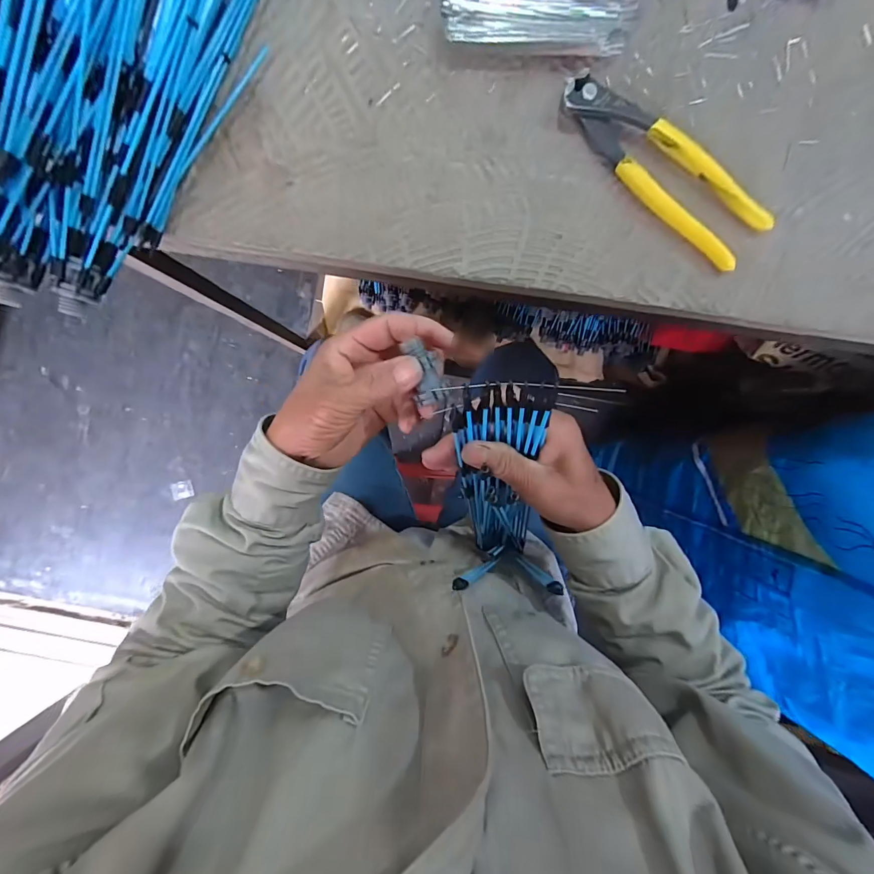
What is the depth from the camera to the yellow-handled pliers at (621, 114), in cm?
27.4
